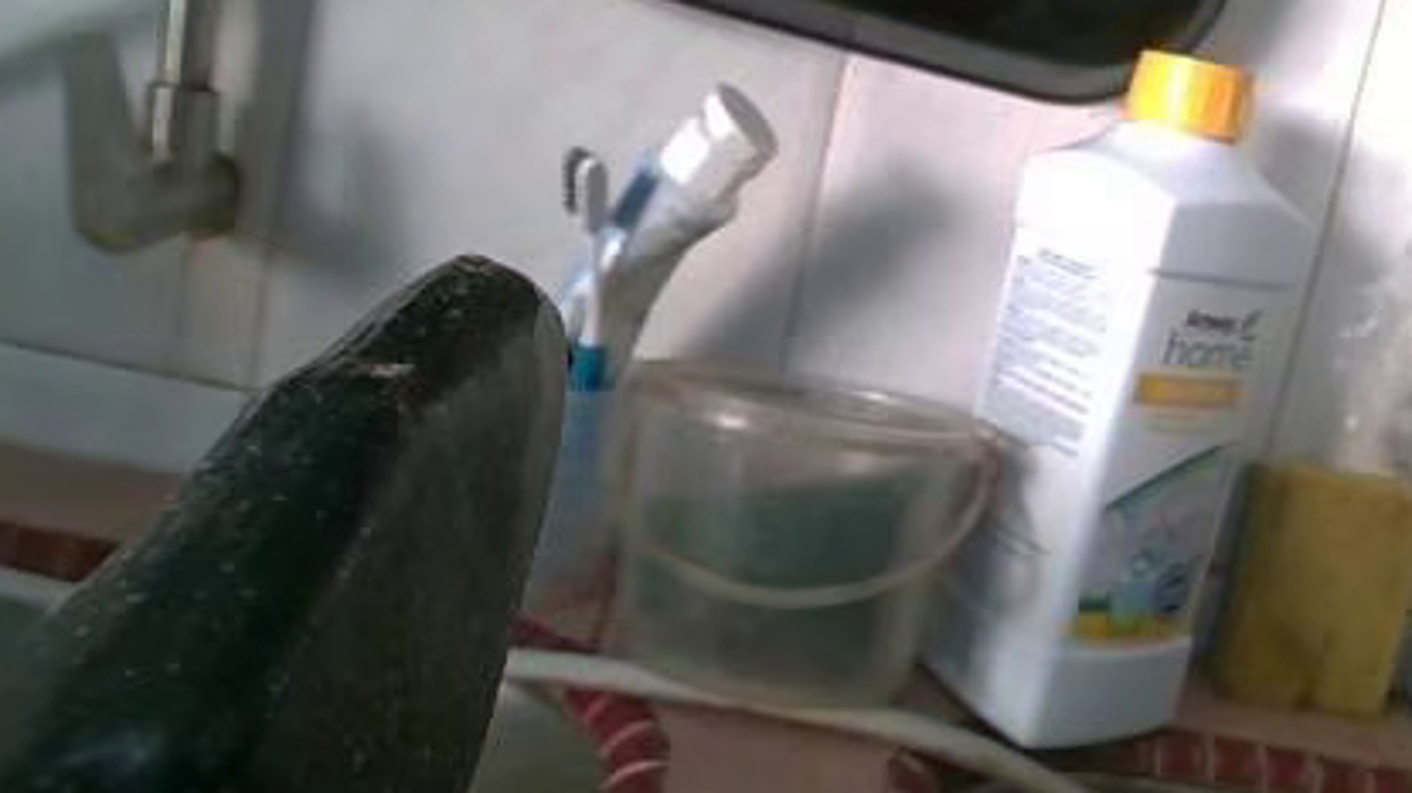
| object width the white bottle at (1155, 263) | 3 inches |
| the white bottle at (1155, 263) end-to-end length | 9 inches |
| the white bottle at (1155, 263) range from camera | 16 inches |
